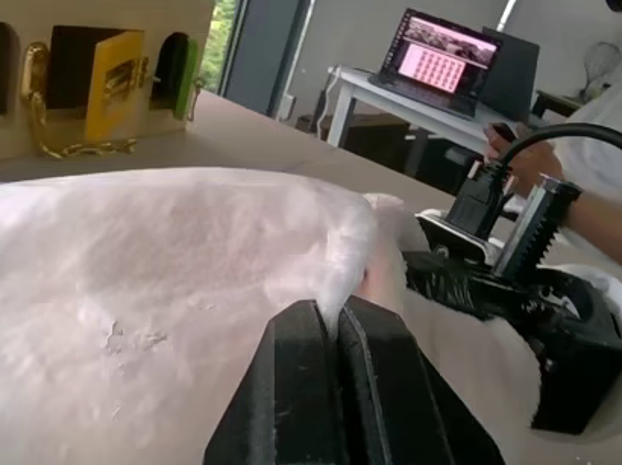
The spot at pixel [188, 126] or the spot at pixel [618, 96]: which one is nearer the camera? spot at pixel [188, 126]
Which sits in front relative to the camera, the spot at pixel [401, 427] or the spot at pixel [619, 118]? spot at pixel [401, 427]
Say the depth of the spot at pixel [37, 312]. I need it in meters. Roughly is fine. 0.11
Give me the depth of the spot at pixel [518, 371]. I need it in meters. Roughly is fine. 0.16
